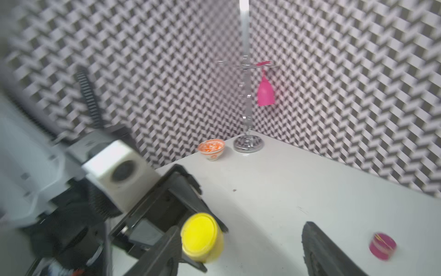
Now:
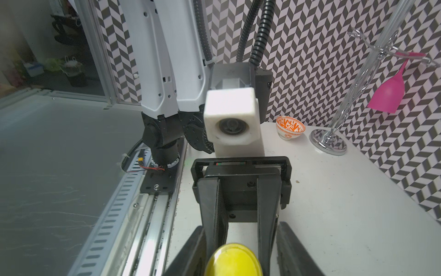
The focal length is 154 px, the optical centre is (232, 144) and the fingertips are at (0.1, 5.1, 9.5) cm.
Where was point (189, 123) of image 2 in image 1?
[68, 204]
